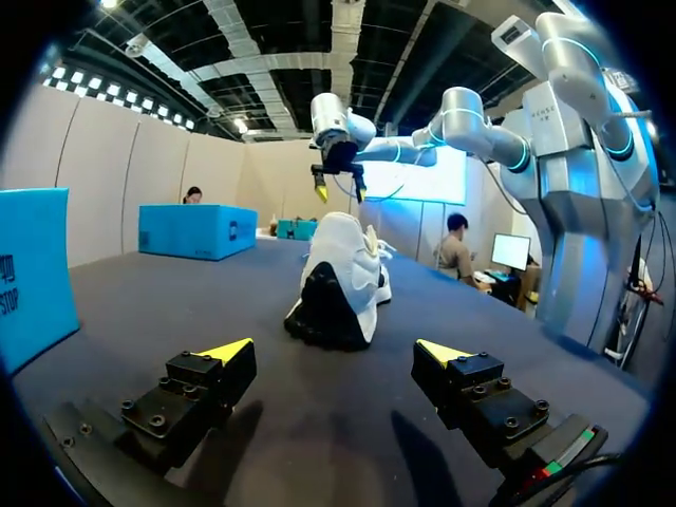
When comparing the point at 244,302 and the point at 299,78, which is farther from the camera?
the point at 299,78

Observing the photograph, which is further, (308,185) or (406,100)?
(406,100)

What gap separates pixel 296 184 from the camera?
2545 mm

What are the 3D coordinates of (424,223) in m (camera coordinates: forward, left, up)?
(2.223, -0.932, 0.376)

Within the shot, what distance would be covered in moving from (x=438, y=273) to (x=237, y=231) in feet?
2.084

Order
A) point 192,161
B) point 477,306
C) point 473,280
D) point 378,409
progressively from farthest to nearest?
point 192,161, point 473,280, point 477,306, point 378,409

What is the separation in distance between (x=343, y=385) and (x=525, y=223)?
3317 mm

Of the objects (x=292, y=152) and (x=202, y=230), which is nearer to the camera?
(x=202, y=230)

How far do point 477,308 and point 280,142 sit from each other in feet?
9.365

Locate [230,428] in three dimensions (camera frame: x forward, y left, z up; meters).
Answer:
(0.088, 0.059, -0.095)

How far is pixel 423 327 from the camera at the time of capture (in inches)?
10.12

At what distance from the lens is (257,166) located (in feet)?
8.524

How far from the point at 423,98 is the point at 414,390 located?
5.184 meters

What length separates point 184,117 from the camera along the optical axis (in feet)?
13.032

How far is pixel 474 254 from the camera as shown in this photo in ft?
7.606

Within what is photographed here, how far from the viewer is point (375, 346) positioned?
0.683 feet

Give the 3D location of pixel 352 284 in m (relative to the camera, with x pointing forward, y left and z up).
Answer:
(0.193, -0.014, -0.022)

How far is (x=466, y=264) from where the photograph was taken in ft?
5.569

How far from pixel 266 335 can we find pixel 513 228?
3.453 meters

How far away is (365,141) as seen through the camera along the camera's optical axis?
2.076 feet

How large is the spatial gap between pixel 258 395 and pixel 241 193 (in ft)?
9.751

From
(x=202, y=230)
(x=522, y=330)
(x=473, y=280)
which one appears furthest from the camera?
(x=473, y=280)

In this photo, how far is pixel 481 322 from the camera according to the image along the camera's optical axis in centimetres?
27.5
